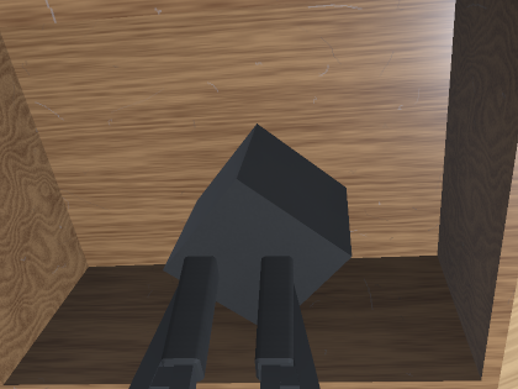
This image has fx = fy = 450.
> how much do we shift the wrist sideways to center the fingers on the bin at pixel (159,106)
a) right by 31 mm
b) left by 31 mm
b
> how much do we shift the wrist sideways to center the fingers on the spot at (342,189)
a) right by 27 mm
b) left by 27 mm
a
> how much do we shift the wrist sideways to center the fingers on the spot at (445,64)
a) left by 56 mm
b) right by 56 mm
b
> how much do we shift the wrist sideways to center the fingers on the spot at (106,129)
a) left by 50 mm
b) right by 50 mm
a
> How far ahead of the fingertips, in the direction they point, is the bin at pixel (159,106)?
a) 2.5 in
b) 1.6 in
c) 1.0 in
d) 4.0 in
a
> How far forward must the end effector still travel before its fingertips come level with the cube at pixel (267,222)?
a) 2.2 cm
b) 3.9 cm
a
